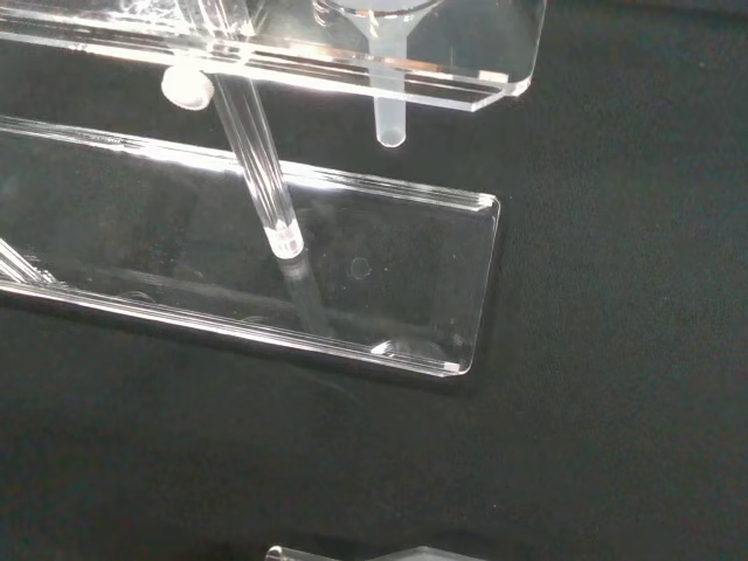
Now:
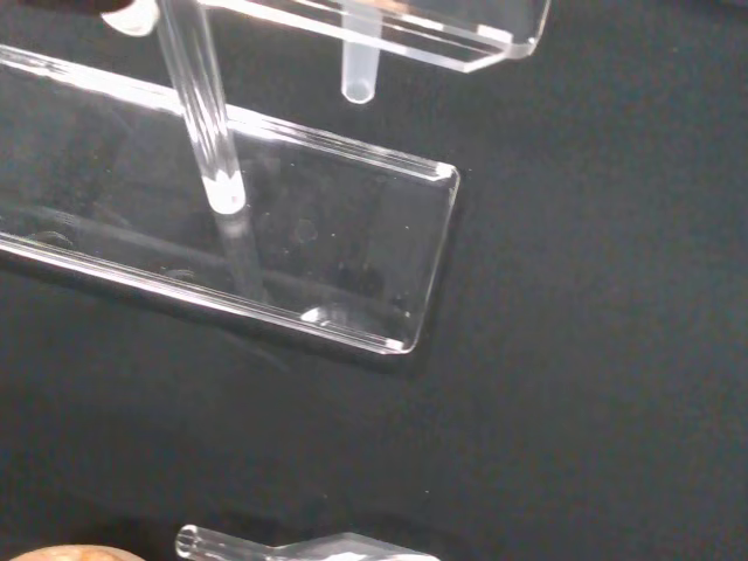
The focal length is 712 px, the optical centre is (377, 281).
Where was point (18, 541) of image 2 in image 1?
out of view
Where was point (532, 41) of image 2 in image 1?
[527, 78]
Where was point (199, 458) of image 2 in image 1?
[279, 485]
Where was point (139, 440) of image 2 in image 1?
[224, 471]
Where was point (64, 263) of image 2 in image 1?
[146, 315]
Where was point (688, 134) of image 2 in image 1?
[724, 143]
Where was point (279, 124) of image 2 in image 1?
[330, 173]
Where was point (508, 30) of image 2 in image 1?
[505, 72]
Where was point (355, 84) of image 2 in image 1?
[388, 131]
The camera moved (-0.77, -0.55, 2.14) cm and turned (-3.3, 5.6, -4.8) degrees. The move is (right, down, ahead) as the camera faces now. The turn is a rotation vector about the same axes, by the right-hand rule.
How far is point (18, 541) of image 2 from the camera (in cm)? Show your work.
Match in image 1: out of view, so can't triangulate
Estimated depth ≈ 26.9 cm
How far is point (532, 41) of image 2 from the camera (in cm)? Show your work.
Match in image 1: (527, 78)
Lens distortion: small
Without the rotation = (527, 78) rotated by (3.3, -5.6, 4.8) degrees = (476, 47)
Shift in x = 476 - 532 = -56 px
Pixels from centre = 476 - 377 = 99 px
Depth = (focal length * move right - pixels from centre * move ahead) / shift = (712 * (-0.77) - 99 * 2.14) / (-56) = (-548.24 - 211.86) / (-56) = -760.1 / (-56) = 13.6 cm
